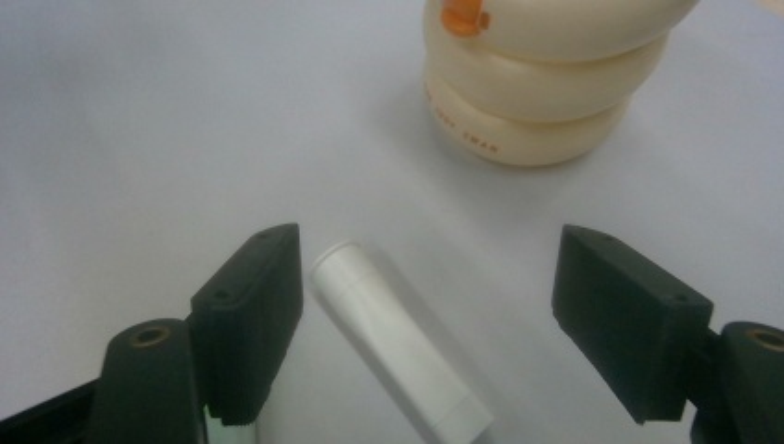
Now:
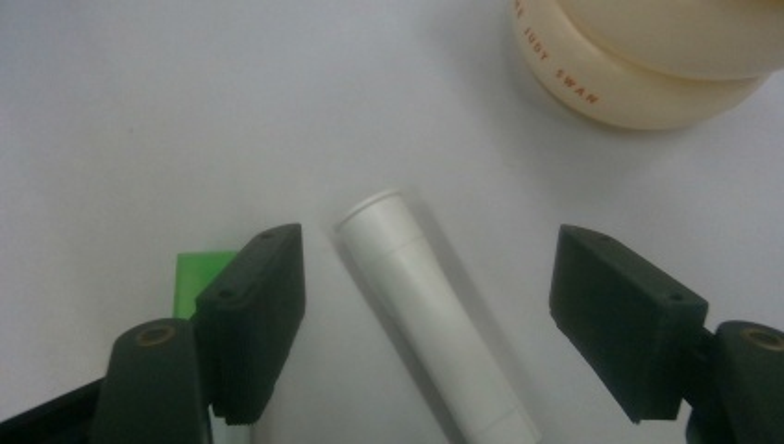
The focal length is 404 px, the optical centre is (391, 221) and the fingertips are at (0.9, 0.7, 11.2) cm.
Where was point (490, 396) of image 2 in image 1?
[445, 388]
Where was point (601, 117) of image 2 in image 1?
[507, 161]
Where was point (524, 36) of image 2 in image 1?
[436, 113]
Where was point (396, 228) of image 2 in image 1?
[354, 267]
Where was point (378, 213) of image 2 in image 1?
[338, 258]
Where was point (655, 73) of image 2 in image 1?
[528, 122]
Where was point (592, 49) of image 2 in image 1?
[482, 114]
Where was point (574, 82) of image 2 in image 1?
[477, 139]
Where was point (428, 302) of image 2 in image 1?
[385, 319]
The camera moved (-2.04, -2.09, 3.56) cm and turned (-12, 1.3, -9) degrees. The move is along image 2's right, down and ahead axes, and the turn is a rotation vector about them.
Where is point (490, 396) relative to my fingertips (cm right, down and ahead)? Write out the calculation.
Match in image 1: (445, 388)
Lens distortion: small
Corrected for the turn = (445, 388) rotated by (12, -1.3, 9) degrees = (414, 301)
Shift in y = 301 - 396 = -95 px
Pixels from centre = 301 - 221 = 80 px
Depth = (focal length · move down - pixels from centre · move ahead) / shift = (404 · (-2.09) - 80 · 3.56) / (-95) = (-844.36 - 284.8) / (-95) = -1129.16 / (-95) = 11.9 cm
Right of the camera = (x - centre x) · depth / focal length = (490 - 391) · 11.9 / 404 = 2.9 cm
Down from the camera = (y - centre y) · depth / focal length = (396 - 221) · 11.9 / 404 = 5.2 cm
From the fingertips = (right, down, depth) - fingertips = (2.9, 5.2, 11.9) - (0.9, 0.7, 11.2) = (2.0, 4.5, 0.7) cm
Between the fingers? no
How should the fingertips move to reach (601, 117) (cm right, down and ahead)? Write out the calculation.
Match in image 1: (507, 161)
Lens distortion: small
Corrected for the turn = (507, 161) rotated by (12, -1.3, 9) degrees = (518, 91)
Shift in x = 518 - 601 = -83 px
Pixels from centre = 518 - 391 = 127 px
Depth = (focal length · move right - pixels from centre · move ahead) / shift = (404 · (-2.04) - 127 · 3.56) / (-83) = (-824.16 - 452.12) / (-83) = -1276.28 / (-83) = 15.4 cm
Right of the camera = (x - centre x) · depth / focal length = (601 - 391) · 15.4 / 404 = 8.0 cm
Down from the camera = (y - centre y) · depth / focal length = (117 - 221) · 15.4 / 404 = -4.0 cm
From the fingertips = (right, down, depth) - fingertips = (8.0, -4.0, 15.4) - (0.9, 0.7, 11.2) = (7.1, -4.7, 4.2) cm
Between the fingers? no
